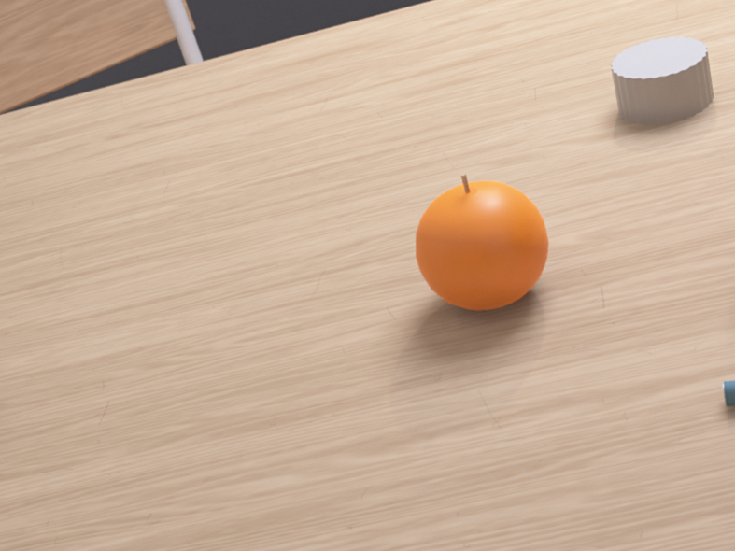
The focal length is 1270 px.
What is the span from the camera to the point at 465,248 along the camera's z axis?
23.72 inches

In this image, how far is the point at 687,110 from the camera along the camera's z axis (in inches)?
29.78

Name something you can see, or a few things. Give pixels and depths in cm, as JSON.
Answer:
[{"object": "cap", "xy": [662, 80], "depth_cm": 74.5}]

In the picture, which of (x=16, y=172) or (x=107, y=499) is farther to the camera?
(x=16, y=172)

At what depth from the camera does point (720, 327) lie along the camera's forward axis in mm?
576

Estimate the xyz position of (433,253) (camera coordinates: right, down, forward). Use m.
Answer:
(0.032, -0.011, 0.612)

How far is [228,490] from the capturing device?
1.871ft

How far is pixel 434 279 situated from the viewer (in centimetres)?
61.9

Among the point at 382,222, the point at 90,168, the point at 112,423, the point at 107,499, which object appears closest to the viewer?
the point at 107,499

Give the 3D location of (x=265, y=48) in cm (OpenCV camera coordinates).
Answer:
(-8.6, -19.2, 107.0)

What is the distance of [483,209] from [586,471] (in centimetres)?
14.6

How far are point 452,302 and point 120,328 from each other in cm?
20.9

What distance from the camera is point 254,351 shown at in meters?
0.67

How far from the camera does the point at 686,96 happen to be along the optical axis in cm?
75.2

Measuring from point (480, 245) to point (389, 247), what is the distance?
126mm

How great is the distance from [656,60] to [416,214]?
174mm

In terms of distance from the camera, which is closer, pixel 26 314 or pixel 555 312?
pixel 555 312

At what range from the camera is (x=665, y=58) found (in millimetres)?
764
